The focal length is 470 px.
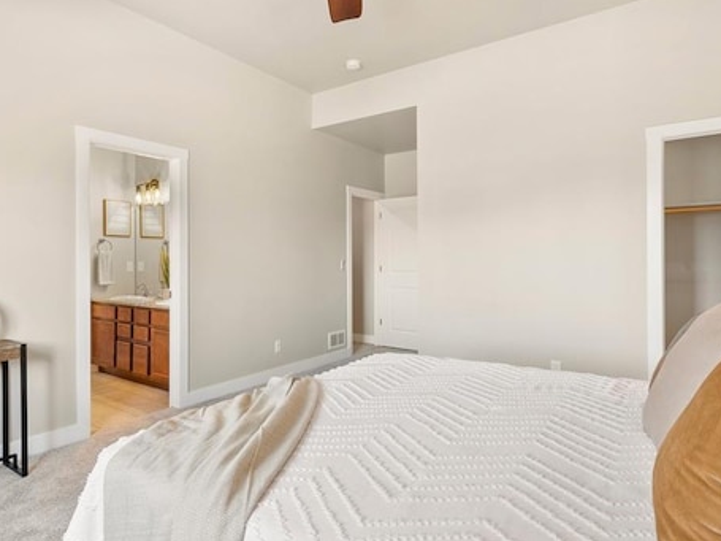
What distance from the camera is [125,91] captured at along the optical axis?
3.12 meters

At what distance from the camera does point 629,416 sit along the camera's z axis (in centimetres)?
168

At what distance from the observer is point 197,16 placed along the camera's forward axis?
3202 mm

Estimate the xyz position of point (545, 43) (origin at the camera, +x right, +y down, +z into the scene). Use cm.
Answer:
(139, -172, 362)

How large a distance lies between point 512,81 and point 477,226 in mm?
1162

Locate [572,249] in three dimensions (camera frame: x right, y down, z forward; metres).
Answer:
(1.54, -0.16, 3.61)

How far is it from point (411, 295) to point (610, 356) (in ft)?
9.07

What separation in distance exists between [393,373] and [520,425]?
74cm

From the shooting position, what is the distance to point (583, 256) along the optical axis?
3.56 meters

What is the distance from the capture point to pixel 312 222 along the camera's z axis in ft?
15.9

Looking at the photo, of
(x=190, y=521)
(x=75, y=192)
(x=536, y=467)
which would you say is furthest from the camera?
(x=75, y=192)

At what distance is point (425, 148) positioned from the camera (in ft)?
13.7

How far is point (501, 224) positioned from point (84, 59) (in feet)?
10.6

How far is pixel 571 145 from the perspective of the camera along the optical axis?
11.8 ft

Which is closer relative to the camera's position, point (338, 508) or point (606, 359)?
point (338, 508)

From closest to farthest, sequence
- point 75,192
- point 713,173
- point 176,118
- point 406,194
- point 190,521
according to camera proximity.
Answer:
point 190,521 < point 75,192 < point 176,118 < point 713,173 < point 406,194

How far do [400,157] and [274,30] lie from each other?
288 centimetres

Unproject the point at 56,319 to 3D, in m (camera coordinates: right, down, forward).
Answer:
(-1.89, 0.30, 2.80)

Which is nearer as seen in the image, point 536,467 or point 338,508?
point 338,508

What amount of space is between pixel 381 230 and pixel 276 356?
2385mm

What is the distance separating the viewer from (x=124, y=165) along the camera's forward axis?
5.24m

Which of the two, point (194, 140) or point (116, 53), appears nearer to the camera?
point (116, 53)

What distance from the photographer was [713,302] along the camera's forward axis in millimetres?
4523
